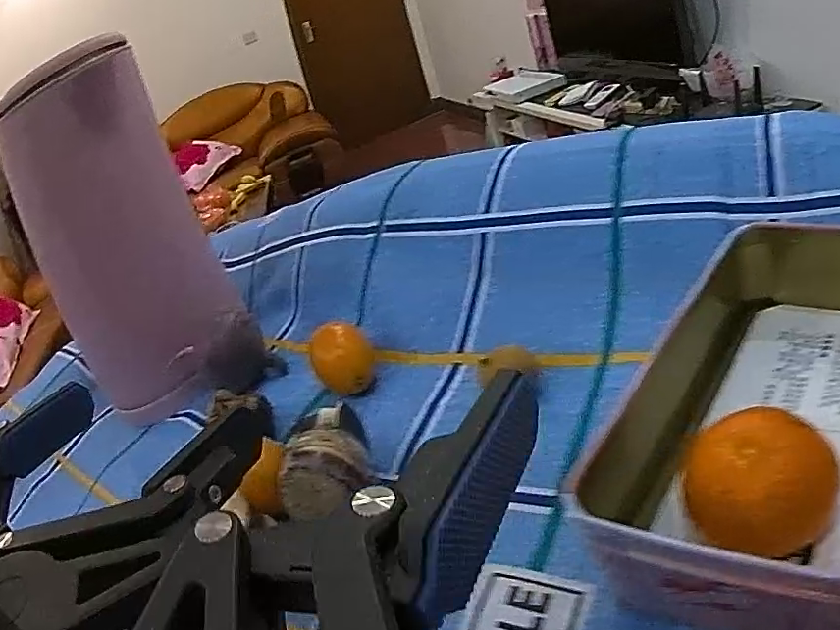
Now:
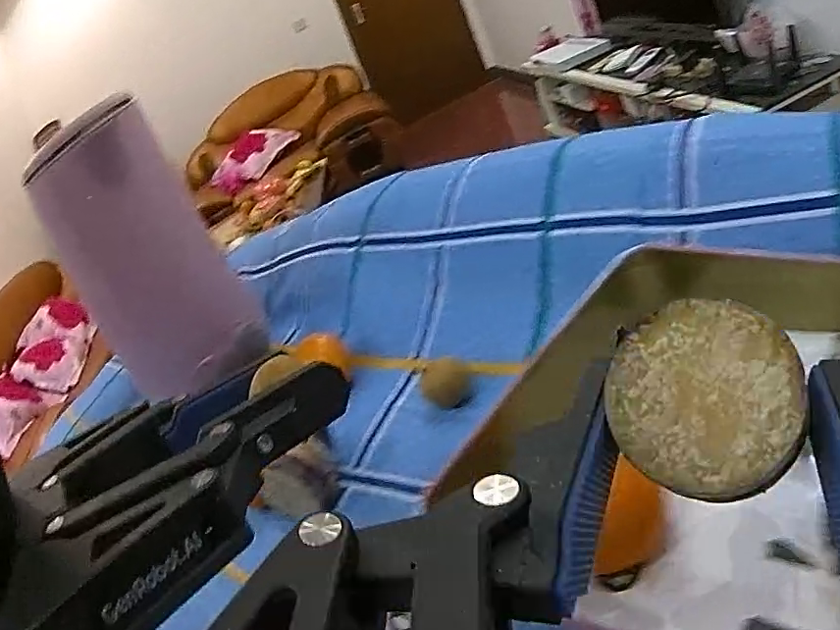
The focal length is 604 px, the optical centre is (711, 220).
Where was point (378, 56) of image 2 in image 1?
[323, 78]
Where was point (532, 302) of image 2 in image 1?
[602, 289]
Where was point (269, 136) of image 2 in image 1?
[212, 149]
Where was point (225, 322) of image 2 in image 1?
[208, 309]
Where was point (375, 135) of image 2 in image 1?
[317, 157]
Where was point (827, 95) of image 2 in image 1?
hidden
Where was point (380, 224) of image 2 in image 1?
[403, 209]
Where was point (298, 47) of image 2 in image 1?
[246, 60]
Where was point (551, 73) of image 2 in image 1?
[505, 104]
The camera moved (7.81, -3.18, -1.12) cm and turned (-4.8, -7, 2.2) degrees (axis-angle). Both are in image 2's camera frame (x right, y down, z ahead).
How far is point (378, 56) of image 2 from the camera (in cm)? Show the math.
Match in image 1: (323, 78)
Lens distortion: too large to triangulate
Depth ≈ 380.9 cm
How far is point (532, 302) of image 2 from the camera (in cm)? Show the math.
Match in image 1: (602, 289)
Lens distortion: small
Without the rotation = (602, 289) rotated by (4.8, 7, -2.2) degrees = (679, 240)
Disparity in x = 679 - 532 = 147 px
Pixels from centre = 679 - 711 = -32 px
Depth = (focal length * move right - pixels from centre * move ahead) / disparity = (604 * 7.81 - (-32) * (-1.12)) / 147 = (4717.24 - 35.84) / 147 = 4681.4 / 147 = 31.8 cm
